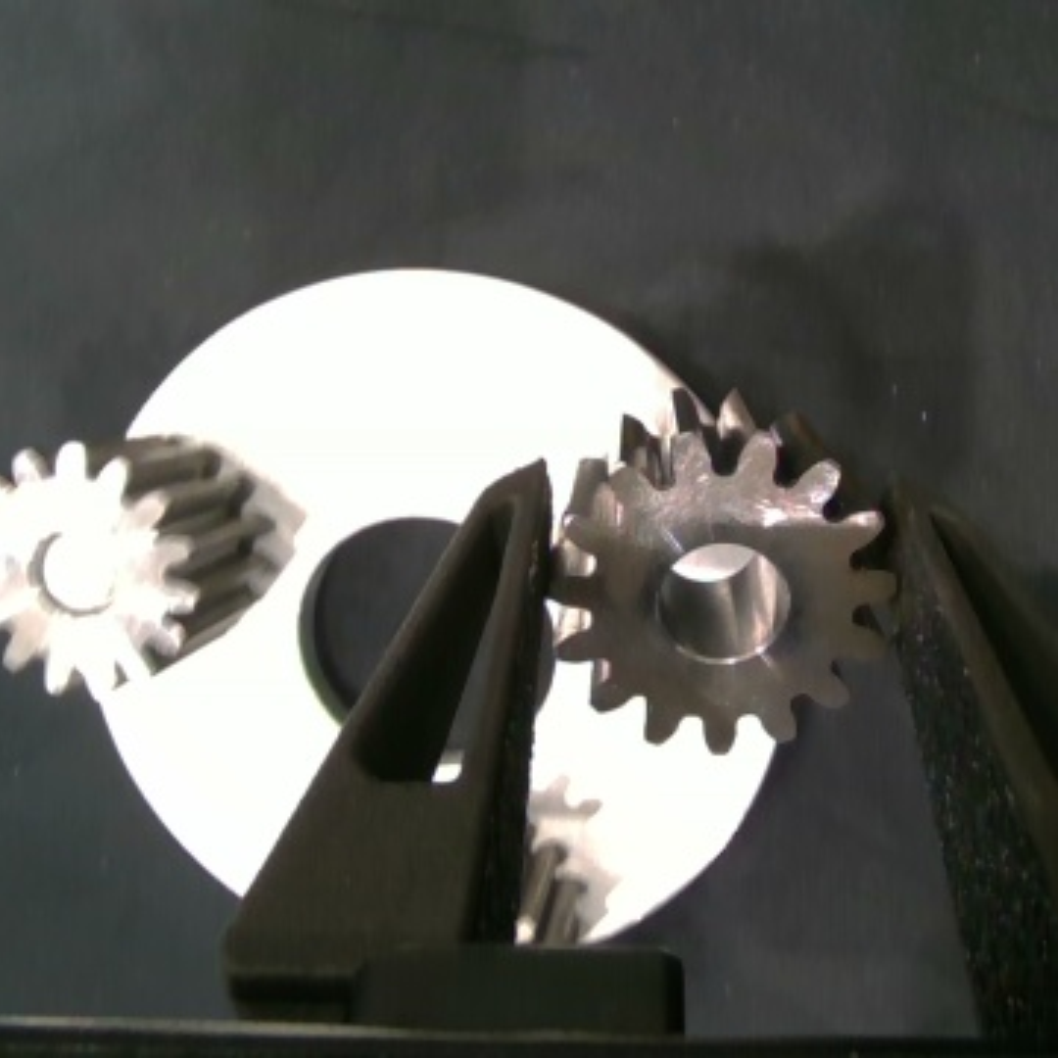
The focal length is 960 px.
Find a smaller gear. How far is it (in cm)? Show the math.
Location: (721, 603)
Edge pixels: (577, 488), (833, 666)
Span in pixels = √((833 - 577)² + (666 - 488)²) = 312 px
Physical span ≈ 3.7 cm
Distance from the camera = focal length · physical span / span in pixels = 960 · 3.7 / 312 = 11.4 cm
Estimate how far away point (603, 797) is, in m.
0.18
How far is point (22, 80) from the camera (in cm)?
17.8
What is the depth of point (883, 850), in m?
0.19
